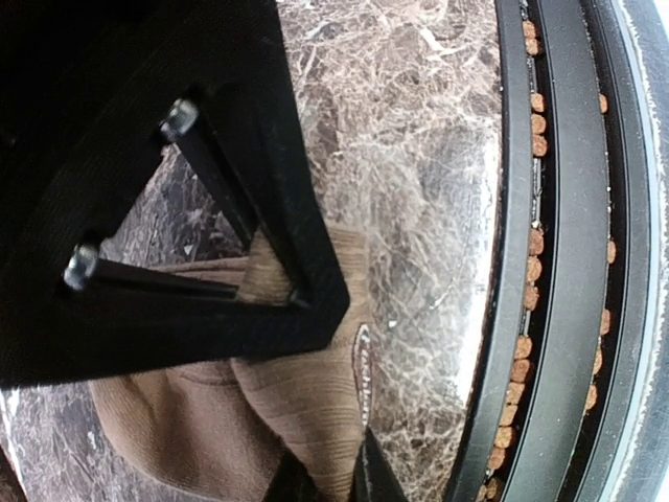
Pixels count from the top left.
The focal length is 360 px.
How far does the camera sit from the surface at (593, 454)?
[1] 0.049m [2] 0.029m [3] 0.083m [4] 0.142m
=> 3
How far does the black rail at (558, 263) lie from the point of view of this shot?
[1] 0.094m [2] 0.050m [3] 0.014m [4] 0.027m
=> 1
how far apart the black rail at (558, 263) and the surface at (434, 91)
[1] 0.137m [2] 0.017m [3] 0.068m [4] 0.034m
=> 3
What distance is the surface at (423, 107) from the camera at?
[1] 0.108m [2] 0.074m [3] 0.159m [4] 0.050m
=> 1
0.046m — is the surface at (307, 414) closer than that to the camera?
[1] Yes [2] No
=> 2
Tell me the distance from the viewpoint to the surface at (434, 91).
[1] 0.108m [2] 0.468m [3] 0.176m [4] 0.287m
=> 1
